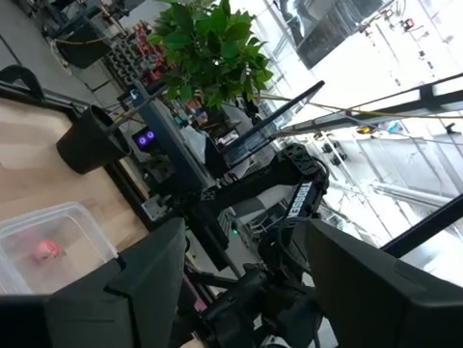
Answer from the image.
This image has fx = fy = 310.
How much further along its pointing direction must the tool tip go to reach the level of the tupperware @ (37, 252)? 0.205 metres.
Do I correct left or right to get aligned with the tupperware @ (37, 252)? Left.
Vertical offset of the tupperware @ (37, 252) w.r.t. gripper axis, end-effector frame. Down by 0.146 metres.
